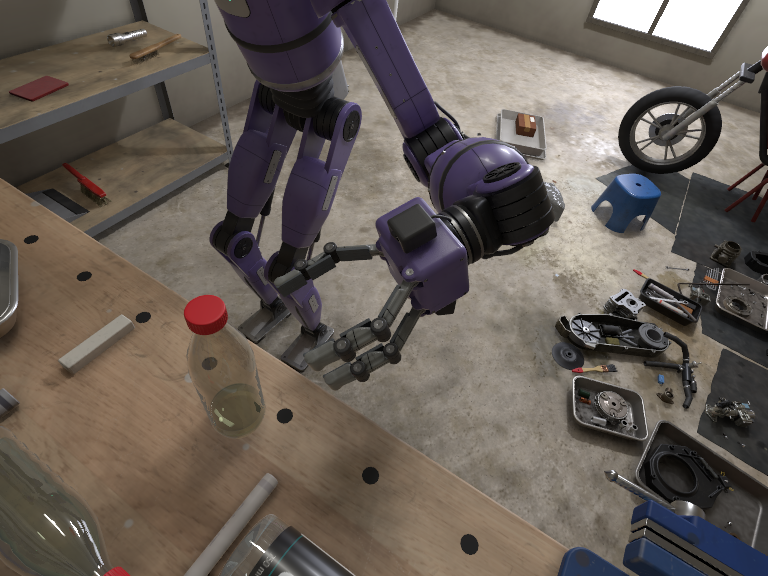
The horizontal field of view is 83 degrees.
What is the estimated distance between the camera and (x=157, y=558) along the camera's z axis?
0.408m

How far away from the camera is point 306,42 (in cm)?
84.4

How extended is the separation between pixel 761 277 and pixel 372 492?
2.430 meters

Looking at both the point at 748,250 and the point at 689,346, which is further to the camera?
the point at 748,250

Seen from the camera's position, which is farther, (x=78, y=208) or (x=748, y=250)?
(x=748, y=250)

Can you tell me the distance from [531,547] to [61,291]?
658mm

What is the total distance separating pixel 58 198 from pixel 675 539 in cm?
224.1

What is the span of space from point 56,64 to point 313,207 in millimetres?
1335

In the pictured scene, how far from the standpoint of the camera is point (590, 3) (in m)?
3.583

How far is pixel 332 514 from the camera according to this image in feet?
1.471

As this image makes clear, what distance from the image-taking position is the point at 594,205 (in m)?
2.333

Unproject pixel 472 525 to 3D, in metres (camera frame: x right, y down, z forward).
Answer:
(0.092, 0.247, 0.455)

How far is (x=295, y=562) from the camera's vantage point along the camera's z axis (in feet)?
1.167

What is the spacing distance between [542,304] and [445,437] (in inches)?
30.09

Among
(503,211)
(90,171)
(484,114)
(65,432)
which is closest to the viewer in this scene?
(503,211)

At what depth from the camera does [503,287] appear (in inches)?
74.98

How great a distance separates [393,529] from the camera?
44.5 centimetres

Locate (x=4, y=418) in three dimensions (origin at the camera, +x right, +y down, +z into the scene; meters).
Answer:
(-0.412, 0.142, 0.476)

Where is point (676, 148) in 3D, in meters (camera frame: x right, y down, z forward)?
(1.940, -0.925, 2.906)

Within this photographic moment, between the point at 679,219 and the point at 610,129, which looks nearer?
the point at 679,219

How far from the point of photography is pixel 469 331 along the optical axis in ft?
5.669

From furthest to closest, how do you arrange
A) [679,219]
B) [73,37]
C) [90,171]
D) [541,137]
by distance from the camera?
[541,137], [679,219], [90,171], [73,37]

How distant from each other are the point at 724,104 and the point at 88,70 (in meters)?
4.269
